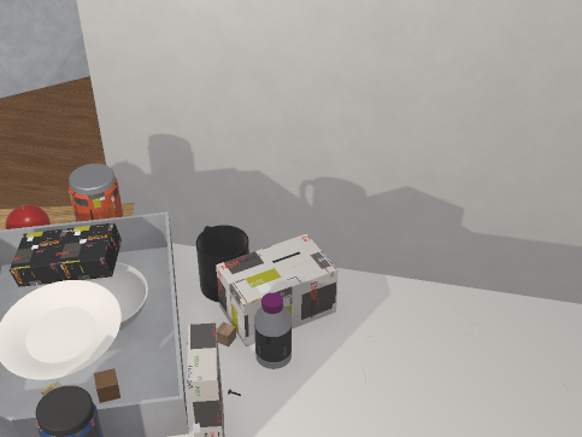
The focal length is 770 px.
Q1. Estimate the true distance between the spot at x=263, y=216 and the box seen at x=281, y=275.
1) 36.1 inches
2) 22.6 inches
A1. 2) 22.6 inches

Q2. camera to the spot at x=263, y=216 distance pls
1) 67.7 inches
2) 32.2 inches
3) 15.4 inches
A2. 1) 67.7 inches

Q3. How far away from the viewer does the spot at x=303, y=239 sit?
1) 23.6 inches
2) 97.6 inches
3) 48.0 inches
4) 11.6 inches
A3. 3) 48.0 inches

Q4. Give me the depth of the box seen at x=281, y=275.
1) 45.4 inches
2) 21.1 inches
3) 30.9 inches
A4. 1) 45.4 inches

Q5. So how far away from us is the spot at x=23, y=327 in this picture?
1) 43.9 inches
2) 21.9 inches
3) 10.9 inches
4) 5.5 inches
A5. 1) 43.9 inches

